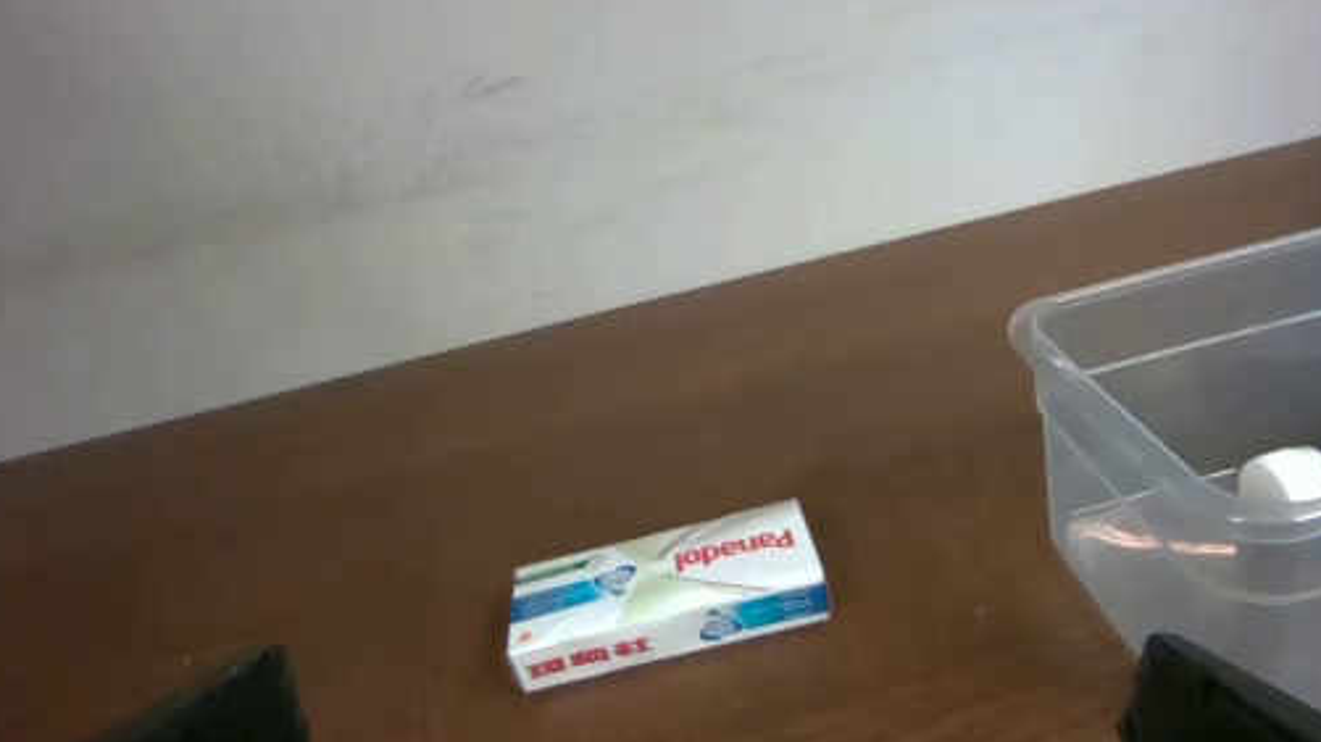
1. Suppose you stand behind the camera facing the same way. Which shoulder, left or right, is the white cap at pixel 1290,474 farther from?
left
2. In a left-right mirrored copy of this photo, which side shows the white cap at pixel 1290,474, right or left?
left
